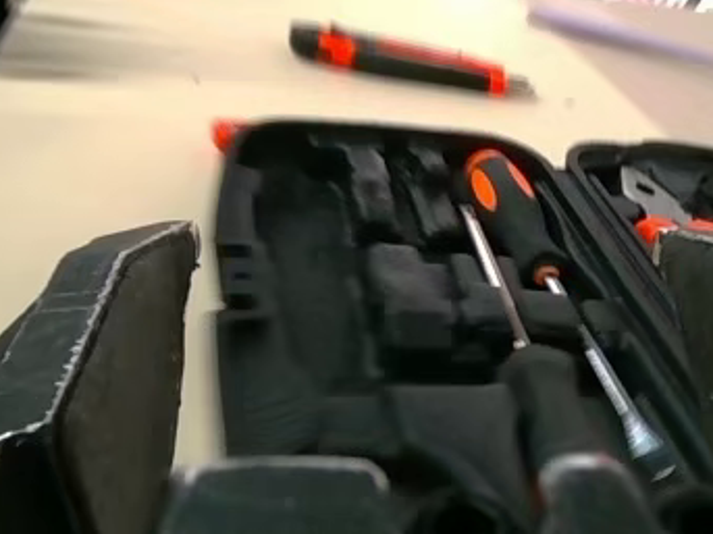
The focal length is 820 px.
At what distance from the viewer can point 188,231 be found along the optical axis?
0.325ft

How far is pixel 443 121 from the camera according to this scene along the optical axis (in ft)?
1.47

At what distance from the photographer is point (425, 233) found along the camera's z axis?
0.32m

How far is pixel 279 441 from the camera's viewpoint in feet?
0.70

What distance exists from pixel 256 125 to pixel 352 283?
96mm

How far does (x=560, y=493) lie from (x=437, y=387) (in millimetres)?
181

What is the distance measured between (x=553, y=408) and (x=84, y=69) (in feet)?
1.04

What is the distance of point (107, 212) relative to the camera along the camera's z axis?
1.064 ft

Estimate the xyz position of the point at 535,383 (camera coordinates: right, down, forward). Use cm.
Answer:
(5.2, 3.3, 23.7)

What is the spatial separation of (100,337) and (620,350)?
220mm

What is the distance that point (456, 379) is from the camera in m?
0.26

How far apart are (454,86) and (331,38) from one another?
81mm

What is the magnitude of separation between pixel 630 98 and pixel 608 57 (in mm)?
89

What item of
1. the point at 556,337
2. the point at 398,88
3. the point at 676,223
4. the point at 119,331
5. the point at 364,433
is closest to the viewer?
the point at 119,331

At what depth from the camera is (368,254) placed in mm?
287

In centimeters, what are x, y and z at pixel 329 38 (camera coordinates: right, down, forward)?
(-1.6, -14.1, 49.5)

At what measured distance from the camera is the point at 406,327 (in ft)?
0.84

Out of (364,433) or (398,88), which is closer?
(364,433)

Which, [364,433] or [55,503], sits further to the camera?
[364,433]

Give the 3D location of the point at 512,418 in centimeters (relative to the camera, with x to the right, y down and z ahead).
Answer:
(4.3, 4.2, 22.7)

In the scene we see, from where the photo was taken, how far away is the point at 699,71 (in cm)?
60.0

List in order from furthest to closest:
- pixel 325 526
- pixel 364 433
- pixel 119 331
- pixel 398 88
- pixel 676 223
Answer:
pixel 398 88
pixel 676 223
pixel 364 433
pixel 119 331
pixel 325 526

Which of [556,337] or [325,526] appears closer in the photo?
[325,526]
